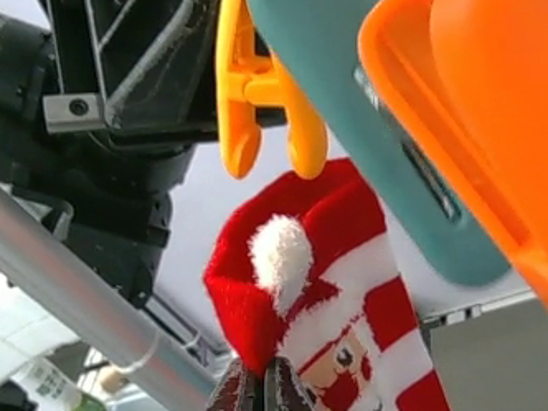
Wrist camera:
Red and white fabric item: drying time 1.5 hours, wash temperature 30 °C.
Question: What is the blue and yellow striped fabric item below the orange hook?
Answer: The striped fabric item is actually red and white, and it looks like a Christmas sock or stocking.

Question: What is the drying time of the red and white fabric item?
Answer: Its drying time is 1.5 hours.

Question: If I'm looking through this camera, how far away is the sock at (x=345, y=309)?
Answer: 0.162 metres.

Question: What's the z-distance of the point at (x=78, y=47) from the camera?
Answer: 0.217 metres.

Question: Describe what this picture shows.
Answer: A wrist camera view shows a red and white festive fabric item at the gripper's tip, with an orange container, a teal object, an orange two-pronged part and black robotic equipment around it.

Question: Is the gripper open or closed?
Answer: The dark gripper tips at the bottom edge look closed or nearly closed, next to the red fabric.

